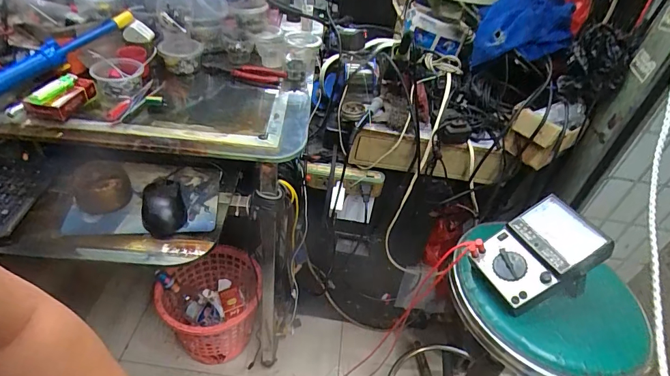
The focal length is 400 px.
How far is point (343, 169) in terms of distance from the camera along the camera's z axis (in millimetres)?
784

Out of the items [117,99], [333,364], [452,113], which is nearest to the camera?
[117,99]

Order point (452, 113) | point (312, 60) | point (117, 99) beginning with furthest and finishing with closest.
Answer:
1. point (312, 60)
2. point (452, 113)
3. point (117, 99)

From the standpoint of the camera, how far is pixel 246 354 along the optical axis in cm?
113.6

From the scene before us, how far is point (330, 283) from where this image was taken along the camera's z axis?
3.625 feet

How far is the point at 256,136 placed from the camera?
0.61 m

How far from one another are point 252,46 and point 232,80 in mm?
112

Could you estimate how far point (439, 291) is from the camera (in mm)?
1214

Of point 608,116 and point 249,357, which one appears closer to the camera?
point 608,116

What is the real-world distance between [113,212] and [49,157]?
0.679 feet

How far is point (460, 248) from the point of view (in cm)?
61.3

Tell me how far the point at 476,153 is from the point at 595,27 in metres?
0.27

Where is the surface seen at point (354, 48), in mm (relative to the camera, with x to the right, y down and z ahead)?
(40, -290, 824)

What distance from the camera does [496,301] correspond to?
1.943ft

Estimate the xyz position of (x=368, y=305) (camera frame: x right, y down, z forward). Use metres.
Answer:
(0.099, 0.352, 1.183)

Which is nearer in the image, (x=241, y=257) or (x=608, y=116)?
(x=608, y=116)

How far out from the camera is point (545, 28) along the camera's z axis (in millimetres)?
701

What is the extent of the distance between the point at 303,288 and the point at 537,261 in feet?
2.17

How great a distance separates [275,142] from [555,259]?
44.1cm

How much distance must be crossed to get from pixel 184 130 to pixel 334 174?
1.006 feet

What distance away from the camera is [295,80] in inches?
30.88

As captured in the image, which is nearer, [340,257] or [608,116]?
[608,116]

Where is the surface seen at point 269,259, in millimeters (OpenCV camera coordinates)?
(-188, 204, 1132)
